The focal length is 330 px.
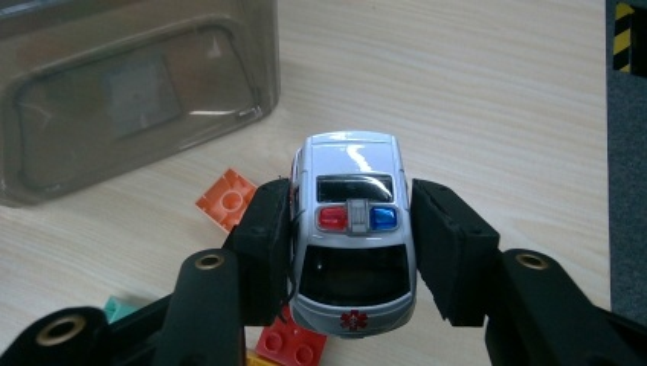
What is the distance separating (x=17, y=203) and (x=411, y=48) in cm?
29.9

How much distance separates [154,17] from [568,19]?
0.331 m

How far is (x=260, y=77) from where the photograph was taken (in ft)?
0.667

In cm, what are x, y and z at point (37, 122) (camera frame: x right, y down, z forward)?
(-14.7, -3.1, 17.0)

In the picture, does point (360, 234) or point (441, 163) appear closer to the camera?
point (360, 234)

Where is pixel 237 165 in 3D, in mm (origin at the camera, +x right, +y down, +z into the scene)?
(-59, -12, 227)

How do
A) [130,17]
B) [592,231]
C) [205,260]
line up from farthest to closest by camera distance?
1. [592,231]
2. [130,17]
3. [205,260]

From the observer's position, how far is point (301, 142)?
235 mm

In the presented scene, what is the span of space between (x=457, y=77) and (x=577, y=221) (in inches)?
5.20

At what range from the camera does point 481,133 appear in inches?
9.36

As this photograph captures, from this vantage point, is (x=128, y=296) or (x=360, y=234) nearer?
(x=360, y=234)

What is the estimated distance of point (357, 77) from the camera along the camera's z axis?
260 millimetres

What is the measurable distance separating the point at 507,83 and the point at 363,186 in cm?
23.5

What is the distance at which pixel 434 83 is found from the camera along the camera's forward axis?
0.845 feet

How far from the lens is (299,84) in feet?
0.843

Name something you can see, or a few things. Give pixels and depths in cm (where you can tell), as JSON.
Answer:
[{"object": "toy ambulance", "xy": [351, 235], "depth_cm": 7.6}, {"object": "open brown bin", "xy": [130, 92]}]

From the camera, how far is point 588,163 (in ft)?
0.745

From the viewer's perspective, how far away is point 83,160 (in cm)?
22.2
